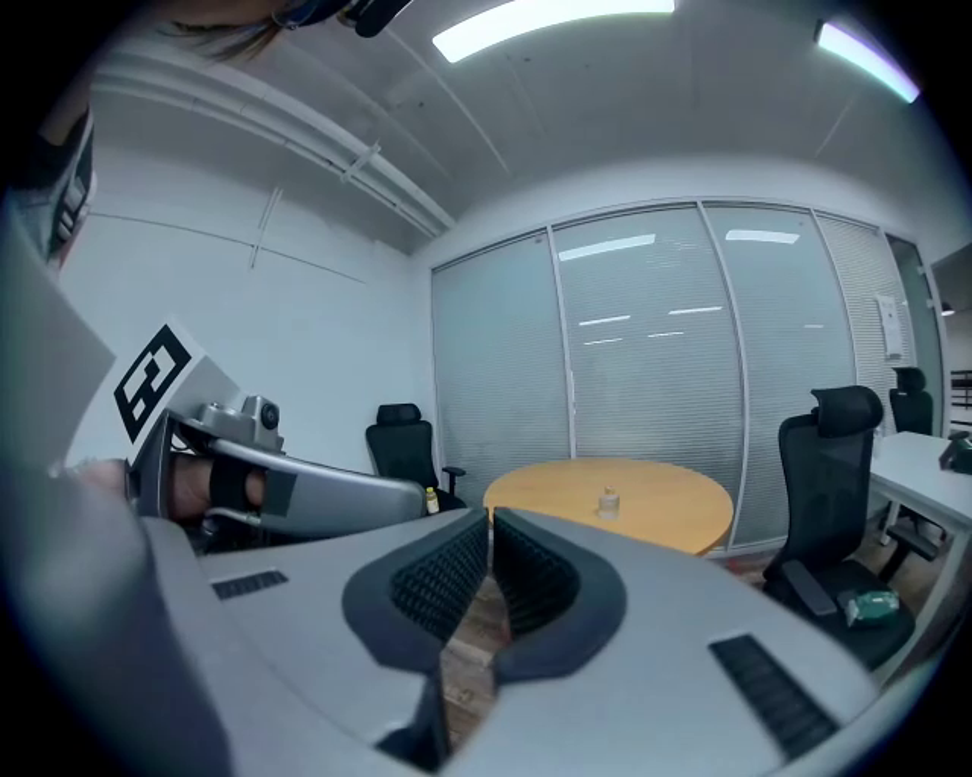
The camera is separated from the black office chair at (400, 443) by 1.651 meters.
